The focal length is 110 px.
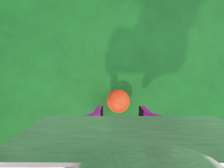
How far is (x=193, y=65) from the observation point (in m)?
0.189

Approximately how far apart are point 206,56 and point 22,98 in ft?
1.057

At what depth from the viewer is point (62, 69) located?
19.5 cm

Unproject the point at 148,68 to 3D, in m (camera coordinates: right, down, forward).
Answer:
(0.062, -0.027, 0.191)

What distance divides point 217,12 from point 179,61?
0.311ft

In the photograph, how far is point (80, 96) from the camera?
0.198 meters

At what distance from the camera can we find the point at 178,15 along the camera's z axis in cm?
18.4

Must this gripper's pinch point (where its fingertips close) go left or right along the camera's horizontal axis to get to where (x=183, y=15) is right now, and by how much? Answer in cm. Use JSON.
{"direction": "right", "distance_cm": 10.5}

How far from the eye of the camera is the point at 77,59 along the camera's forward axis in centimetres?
19.3

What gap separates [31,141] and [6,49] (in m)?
0.228

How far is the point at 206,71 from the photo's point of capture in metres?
0.189

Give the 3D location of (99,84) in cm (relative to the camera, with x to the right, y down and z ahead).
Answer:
(-2.2, 0.1, 19.5)

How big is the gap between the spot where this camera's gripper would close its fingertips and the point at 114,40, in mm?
116

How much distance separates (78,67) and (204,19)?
8.71 inches

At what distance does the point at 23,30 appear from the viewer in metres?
0.192

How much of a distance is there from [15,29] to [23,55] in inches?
1.73

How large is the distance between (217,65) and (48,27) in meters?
0.289

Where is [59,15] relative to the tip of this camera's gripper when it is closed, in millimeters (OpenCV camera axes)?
(-98, -148, 44)

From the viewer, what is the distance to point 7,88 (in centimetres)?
20.0

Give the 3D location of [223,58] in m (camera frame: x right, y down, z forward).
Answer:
(0.184, -0.042, 0.187)

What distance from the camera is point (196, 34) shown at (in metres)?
0.185
